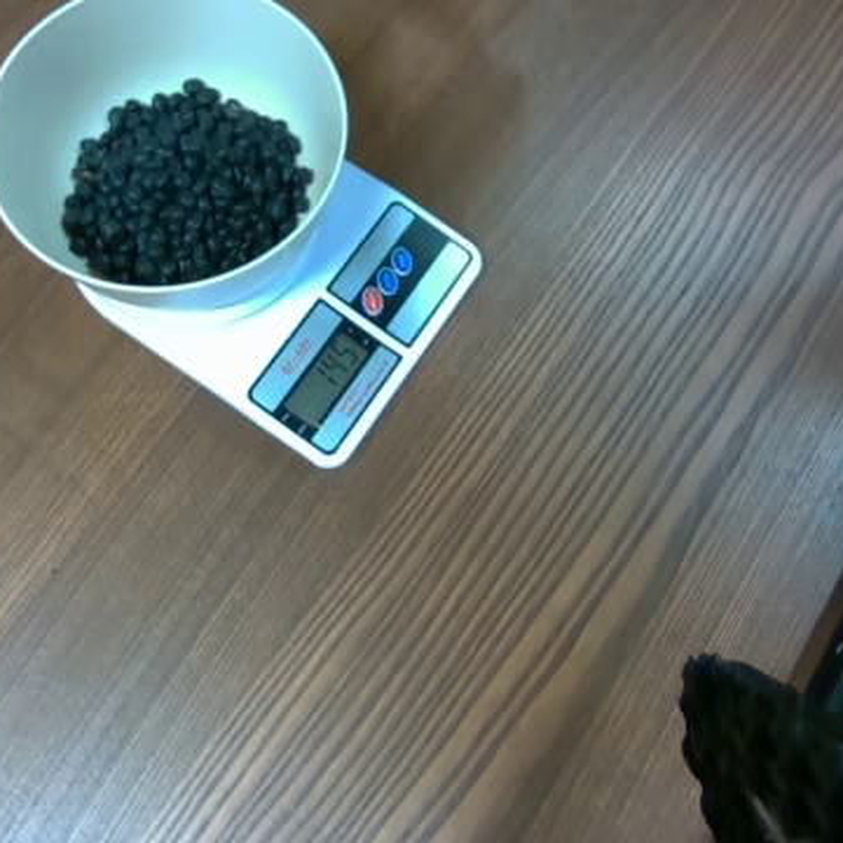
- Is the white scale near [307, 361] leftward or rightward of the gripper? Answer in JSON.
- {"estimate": "left"}
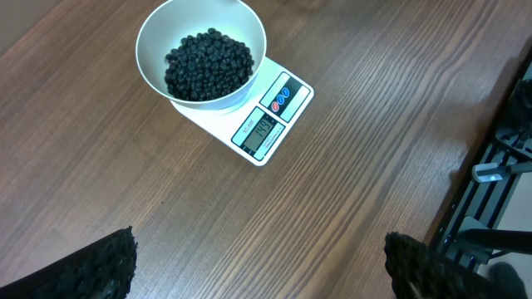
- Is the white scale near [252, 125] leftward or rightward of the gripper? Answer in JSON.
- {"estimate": "left"}
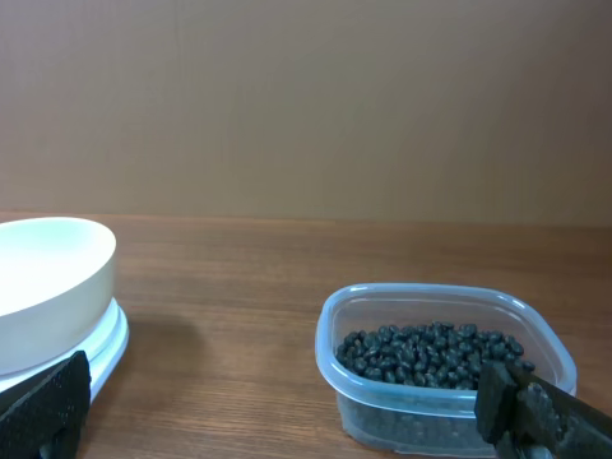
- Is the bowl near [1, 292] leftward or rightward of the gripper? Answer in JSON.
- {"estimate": "left"}
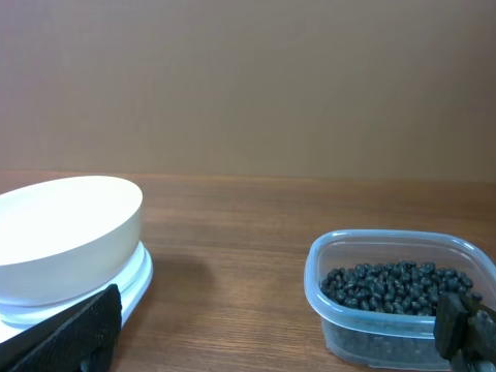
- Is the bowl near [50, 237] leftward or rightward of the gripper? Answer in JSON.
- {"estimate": "left"}
